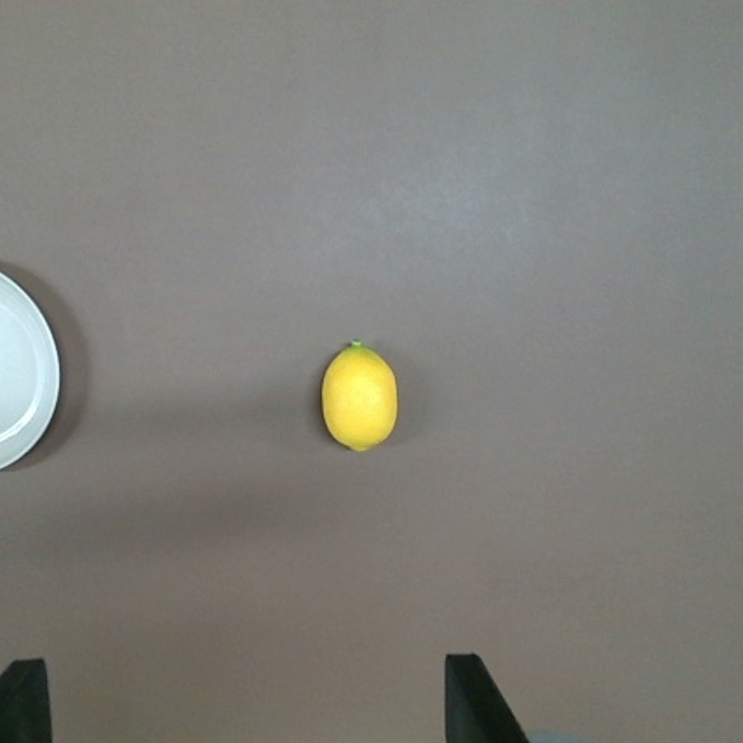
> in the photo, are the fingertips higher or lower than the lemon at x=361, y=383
Lower
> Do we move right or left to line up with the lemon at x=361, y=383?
right
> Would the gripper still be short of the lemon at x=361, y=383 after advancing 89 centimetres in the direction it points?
Nope
